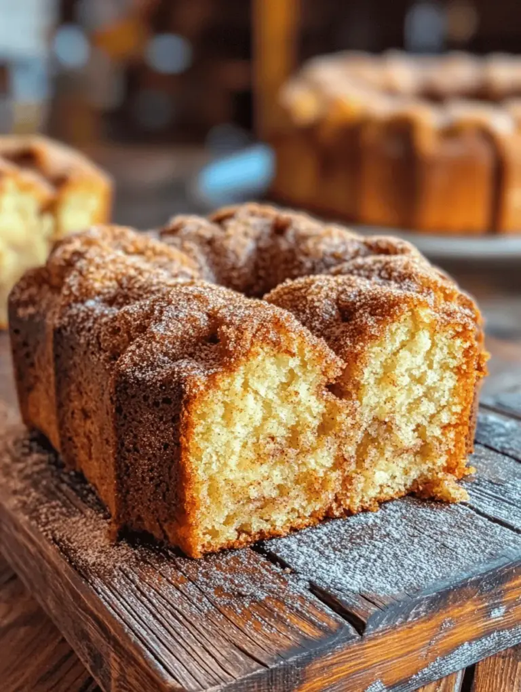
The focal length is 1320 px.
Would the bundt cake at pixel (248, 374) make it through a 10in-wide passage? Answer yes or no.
Yes
